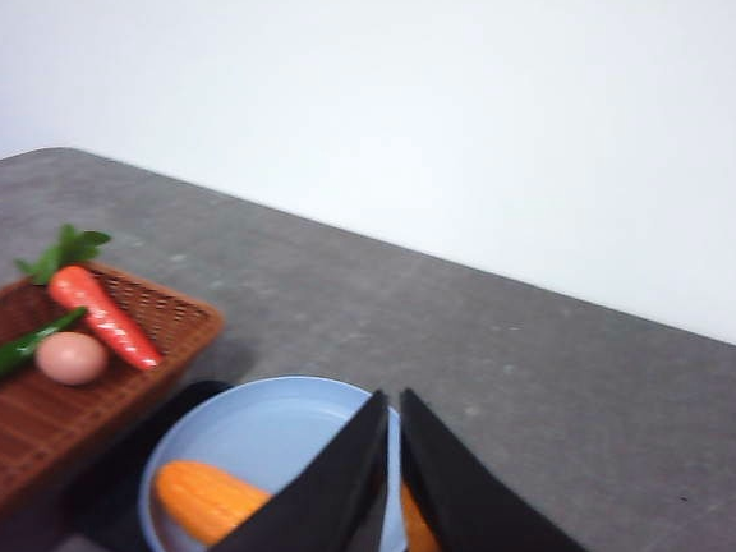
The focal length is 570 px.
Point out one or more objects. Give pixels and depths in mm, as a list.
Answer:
- corn (208,501): 378 mm
- plate (260,442): 467 mm

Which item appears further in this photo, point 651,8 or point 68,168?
point 68,168

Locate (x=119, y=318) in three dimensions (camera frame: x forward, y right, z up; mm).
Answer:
(534, -224, -39)

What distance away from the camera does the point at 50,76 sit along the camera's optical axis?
97.3cm

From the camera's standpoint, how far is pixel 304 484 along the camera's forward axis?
8.2 centimetres

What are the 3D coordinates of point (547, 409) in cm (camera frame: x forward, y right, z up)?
(55.4, 17.4, -12.9)

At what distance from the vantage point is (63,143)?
1.029 meters

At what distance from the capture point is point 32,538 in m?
0.391

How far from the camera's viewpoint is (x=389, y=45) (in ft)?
2.327

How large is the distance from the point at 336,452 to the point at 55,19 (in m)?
1.049

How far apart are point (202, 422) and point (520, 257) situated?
1.522 ft

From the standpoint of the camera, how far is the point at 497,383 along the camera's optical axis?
0.581 meters

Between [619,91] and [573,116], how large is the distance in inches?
2.14

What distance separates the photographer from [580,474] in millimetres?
485

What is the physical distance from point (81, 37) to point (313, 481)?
1019 millimetres

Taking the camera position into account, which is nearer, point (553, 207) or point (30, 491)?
point (30, 491)

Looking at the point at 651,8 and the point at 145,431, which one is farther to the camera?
the point at 651,8

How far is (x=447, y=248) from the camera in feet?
2.605
